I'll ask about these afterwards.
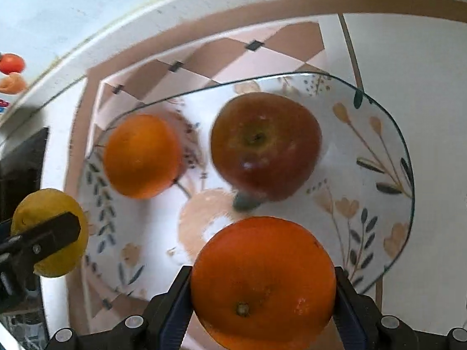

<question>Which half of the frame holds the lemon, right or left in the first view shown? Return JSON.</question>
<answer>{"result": "left"}</answer>
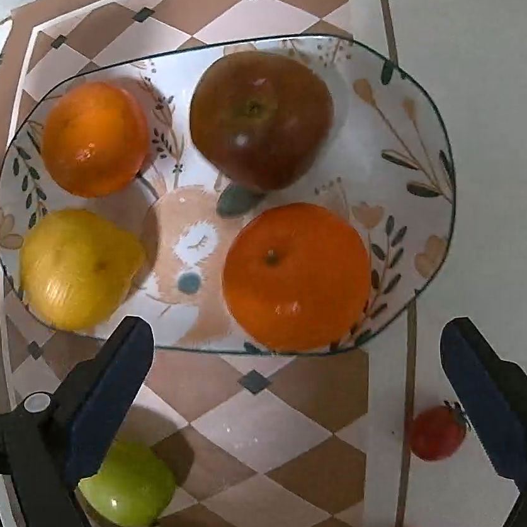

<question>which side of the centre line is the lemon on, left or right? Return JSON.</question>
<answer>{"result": "left"}</answer>
